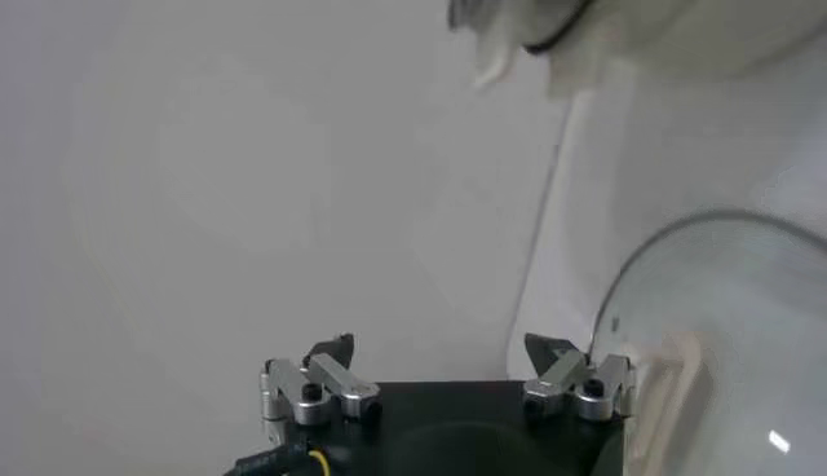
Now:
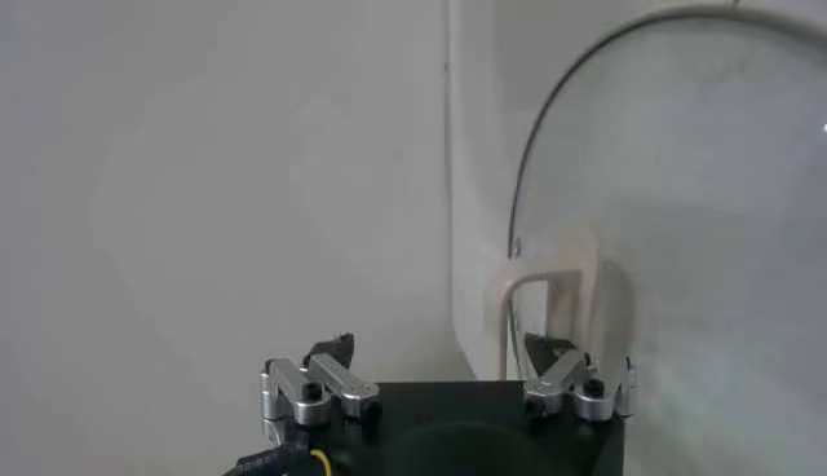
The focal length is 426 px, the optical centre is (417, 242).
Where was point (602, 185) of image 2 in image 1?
[701, 302]
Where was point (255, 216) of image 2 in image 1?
[369, 230]
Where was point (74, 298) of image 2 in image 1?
[208, 260]
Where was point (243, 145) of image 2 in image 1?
[378, 172]
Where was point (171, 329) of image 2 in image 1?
[274, 304]
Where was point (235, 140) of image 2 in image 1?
[373, 166]
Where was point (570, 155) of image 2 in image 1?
[676, 271]
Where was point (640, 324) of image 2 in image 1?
[711, 405]
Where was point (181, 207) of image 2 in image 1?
[314, 209]
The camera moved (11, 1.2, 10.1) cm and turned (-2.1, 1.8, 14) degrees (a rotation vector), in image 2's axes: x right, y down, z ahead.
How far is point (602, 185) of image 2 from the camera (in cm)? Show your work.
Same point in image 1: (701, 302)
Lens distortion: small
Corrected for the turn = (701, 302) rotated by (2.1, -1.8, -14) degrees = (686, 218)
Disparity in x = 686 - 602 = 84 px
Pixels from centre = 686 - 417 = 269 px
Depth = (focal length * move right - pixels from centre * move ahead) / disparity = (426 * 11 - 269 * 10.1) / 84 = (4686 - 2716.9) / 84 = 1969.1 / 84 = 23.4 cm
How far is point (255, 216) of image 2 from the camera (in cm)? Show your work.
Same point in image 1: (369, 230)
Lens distortion: small
Corrected for the turn = (369, 230) rotated by (2.1, -1.8, -14) degrees = (352, 228)
Disparity in x = 352 - 255 = 97 px
Pixels from centre = 352 - 417 = -65 px
Depth = (focal length * move right - pixels from centre * move ahead) / disparity = (426 * 11 - (-65) * 10.1) / 97 = (4686 - (-656.5)) / 97 = 5342.5 / 97 = 55.1 cm
